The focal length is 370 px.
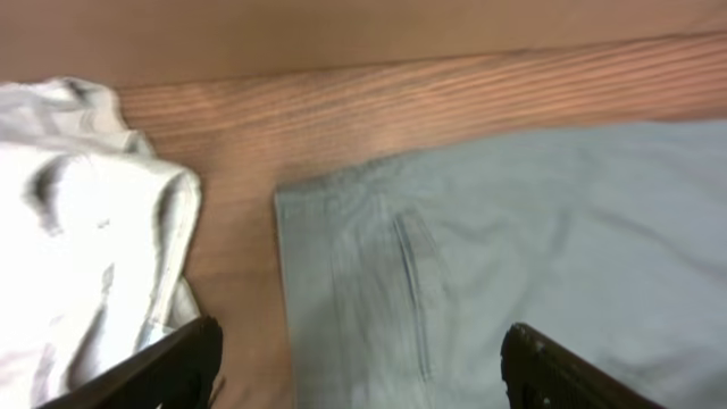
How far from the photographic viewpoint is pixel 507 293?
30.1 cm

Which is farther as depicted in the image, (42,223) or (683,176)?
(683,176)

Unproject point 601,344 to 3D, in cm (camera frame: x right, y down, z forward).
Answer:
(19.3, 11.4, 29.9)

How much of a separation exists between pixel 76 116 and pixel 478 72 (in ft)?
1.112

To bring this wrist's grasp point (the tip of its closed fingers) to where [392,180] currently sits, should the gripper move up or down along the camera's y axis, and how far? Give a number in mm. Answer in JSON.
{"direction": "up", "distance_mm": 55}

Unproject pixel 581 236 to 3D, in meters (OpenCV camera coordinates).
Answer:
(0.183, 0.027, 0.311)

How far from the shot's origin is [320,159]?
1.022 feet

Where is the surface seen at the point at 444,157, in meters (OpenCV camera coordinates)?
(0.068, -0.041, 0.316)

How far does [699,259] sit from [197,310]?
41.8 centimetres

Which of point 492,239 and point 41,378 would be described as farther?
point 492,239

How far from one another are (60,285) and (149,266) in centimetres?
6.3

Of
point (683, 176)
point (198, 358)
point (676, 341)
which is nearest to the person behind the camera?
point (198, 358)

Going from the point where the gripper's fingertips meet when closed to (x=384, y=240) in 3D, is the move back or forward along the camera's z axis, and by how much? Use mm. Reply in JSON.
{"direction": "forward", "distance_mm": 209}

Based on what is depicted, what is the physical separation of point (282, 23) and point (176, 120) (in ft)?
0.440

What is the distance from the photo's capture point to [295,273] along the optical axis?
29.7 centimetres

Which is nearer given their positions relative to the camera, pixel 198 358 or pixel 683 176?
pixel 198 358

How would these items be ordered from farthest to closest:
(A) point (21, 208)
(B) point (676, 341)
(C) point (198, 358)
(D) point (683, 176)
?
(D) point (683, 176) → (B) point (676, 341) → (A) point (21, 208) → (C) point (198, 358)

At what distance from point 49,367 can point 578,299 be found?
0.383 meters

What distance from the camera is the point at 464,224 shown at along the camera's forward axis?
1.011 ft

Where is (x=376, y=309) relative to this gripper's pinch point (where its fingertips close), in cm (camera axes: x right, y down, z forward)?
(1.0, 5.0, 20.0)

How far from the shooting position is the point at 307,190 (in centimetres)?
30.7

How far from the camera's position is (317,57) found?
0.979 feet

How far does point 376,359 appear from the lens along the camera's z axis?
0.952 ft

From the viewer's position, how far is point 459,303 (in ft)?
0.981

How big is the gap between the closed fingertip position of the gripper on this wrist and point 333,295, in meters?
0.206

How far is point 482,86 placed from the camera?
327 mm

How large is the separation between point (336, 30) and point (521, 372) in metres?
0.246
